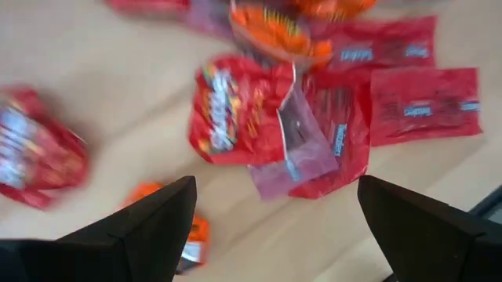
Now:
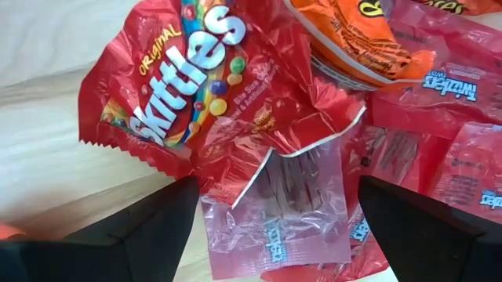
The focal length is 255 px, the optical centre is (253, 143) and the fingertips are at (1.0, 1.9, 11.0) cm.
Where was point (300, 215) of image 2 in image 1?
[300, 149]
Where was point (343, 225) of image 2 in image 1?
[327, 148]
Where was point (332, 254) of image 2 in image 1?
[327, 167]
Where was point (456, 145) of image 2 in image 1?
[373, 86]
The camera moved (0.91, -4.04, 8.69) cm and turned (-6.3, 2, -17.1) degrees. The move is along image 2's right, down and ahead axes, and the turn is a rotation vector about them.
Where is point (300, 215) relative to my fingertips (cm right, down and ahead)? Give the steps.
In image 1: (300, 149)
Lens distortion: small
Corrected for the turn = (300, 149) rotated by (6.3, -2, 17.1) degrees = (291, 134)
Shift in y = 134 - 215 = -81 px
Pixels from centre = 134 - 143 = -9 px
Depth = (focal length * move down - pixels from centre * move ahead) / shift = (255 * (-4.04) - (-9) * 8.69) / (-81) = (-1030.2 - (-78.21)) / (-81) = -951.99 / (-81) = 11.8 cm
Right of the camera = (x - centre x) * depth / focal length = (300 - 253) * 11.8 / 255 = 2.2 cm
Down from the camera = (y - centre y) * depth / focal length = (215 - 143) * 11.8 / 255 = 3.3 cm
Offset = (right, down, depth) - fingertips = (2.2, 3.3, 11.8) - (1.0, 1.9, 11.0) = (1.2, 1.4, 0.8) cm
Would the fingertips close on that exact spot? maybe
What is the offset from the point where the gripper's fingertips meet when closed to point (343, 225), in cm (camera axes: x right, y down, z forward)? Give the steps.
In image 1: (327, 148)
Lens distortion: small
Corrected for the turn = (327, 148) rotated by (6.3, -2, 17.1) degrees = (317, 140)
Shift in y = 140 - 225 = -85 px
Pixels from centre = 140 - 143 = -3 px
Depth = (focal length * move down - pixels from centre * move ahead) / shift = (255 * (-4.04) - (-3) * 8.69) / (-85) = (-1030.2 - (-26.07)) / (-85) = -1004.13 / (-85) = 11.8 cm
Right of the camera = (x - centre x) * depth / focal length = (343 - 253) * 11.8 / 255 = 4.2 cm
Down from the camera = (y - centre y) * depth / focal length = (225 - 143) * 11.8 / 255 = 3.8 cm
Offset = (right, down, depth) - fingertips = (4.2, 3.8, 11.8) - (1.0, 1.9, 11.0) = (3.2, 1.9, 0.8) cm
Would the fingertips close on that exact spot? no
